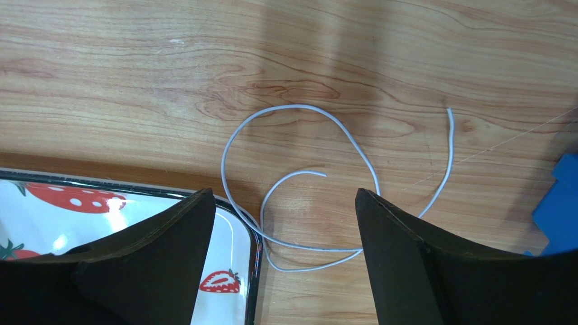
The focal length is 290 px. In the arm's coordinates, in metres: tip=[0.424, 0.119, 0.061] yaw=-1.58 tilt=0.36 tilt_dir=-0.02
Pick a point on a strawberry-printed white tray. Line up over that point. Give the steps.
Strawberry-printed white tray: pixel (91, 206)
Going straight down, the gripper lands at: (284, 155)
Error right in the picture ≈ -0.140 m
Error up in the picture ≈ -0.040 m
Picture right, in the arm's axes = (cos(yaw), sin(yaw)) = (cos(-1.58), sin(-1.58)) = (-0.009, -1.000)
Picture up, in the arm's axes = (-sin(yaw), cos(yaw)) = (1.000, -0.009)
Move = error right × picture right + error up × picture up = -0.140 × (-0.009, -1.000) + (-0.040) × (1.000, -0.009) = (-0.039, 0.140) m
Target = tip + move = (0.424, 0.119) + (-0.039, 0.140) = (0.385, 0.259) m
Length of the move = √((-0.039)² + 0.140²) = 0.145 m
Already lined up (within 0.02 m)? 0.145 ≥ 0.02, so no
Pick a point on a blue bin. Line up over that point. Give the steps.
Blue bin: pixel (554, 213)
Going straight down, the gripper lands at: (284, 155)
Error right in the picture ≈ 0.176 m
Error up in the picture ≈ -0.036 m
Picture right, in the arm's axes = (cos(yaw), sin(yaw)) = (cos(-1.58), sin(-1.58)) = (-0.009, -1.000)
Picture up, in the arm's axes = (-sin(yaw), cos(yaw)) = (1.000, -0.009)
Move = error right × picture right + error up × picture up = 0.176 × (-0.009, -1.000) + (-0.036) × (1.000, -0.009) = (-0.038, -0.176) m
Target = tip + move = (0.424, 0.119) + (-0.038, -0.176) = (0.386, -0.057) m
Length of the move = √((-0.038)² + (-0.176)²) = 0.180 m
Already lined up (within 0.02 m)? 0.180 ≥ 0.02, so no
